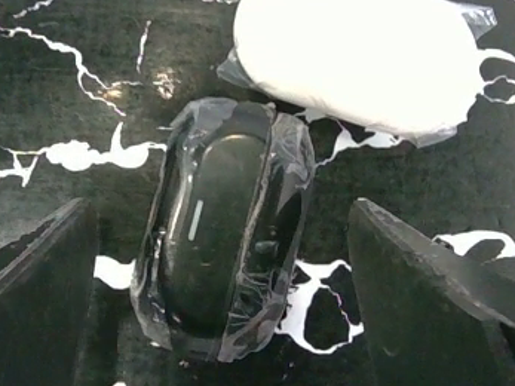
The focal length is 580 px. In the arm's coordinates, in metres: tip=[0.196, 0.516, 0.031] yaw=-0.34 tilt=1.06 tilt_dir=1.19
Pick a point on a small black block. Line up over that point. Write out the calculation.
Small black block: at (223, 227)
Going straight down, the gripper lands at: (217, 212)
Error right in the picture: about 0.000 m
Error up in the picture: about -0.004 m
Picture right, in the arm's axes = (cos(yaw), sin(yaw)) = (cos(-0.34), sin(-0.34)) = (0.943, -0.333)
Picture up, in the arm's axes = (-sin(yaw), cos(yaw)) = (0.333, 0.943)
Move = error right * picture right + error up * picture up = 0.000 * (0.943, -0.333) + (-0.004) * (0.333, 0.943) = (-0.001, -0.004) m
Target = tip + move = (0.196, 0.516) + (-0.001, -0.004) = (0.195, 0.512) m
Distance to move = sqrt((-0.001)^2 + (-0.004)^2) = 0.004 m
Lined up to begin with (within 0.02 m)? 0.004 < 0.02, so yes
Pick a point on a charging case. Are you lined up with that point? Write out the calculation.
Charging case: at (356, 49)
Going straight down, the gripper lands at: (217, 212)
Error right in the picture: about 0.037 m
Error up in the picture: about 0.043 m
Picture right, in the arm's axes = (cos(yaw), sin(yaw)) = (cos(-0.34), sin(-0.34)) = (0.943, -0.333)
Picture up, in the arm's axes = (-sin(yaw), cos(yaw)) = (0.333, 0.943)
Move = error right * picture right + error up * picture up = 0.037 * (0.943, -0.333) + 0.043 * (0.333, 0.943) = (0.049, 0.028) m
Target = tip + move = (0.196, 0.516) + (0.049, 0.028) = (0.245, 0.544) m
Distance to move = sqrt(0.049^2 + 0.028^2) = 0.056 m
Lined up (within 0.02 m)? 0.056 >= 0.02, so no
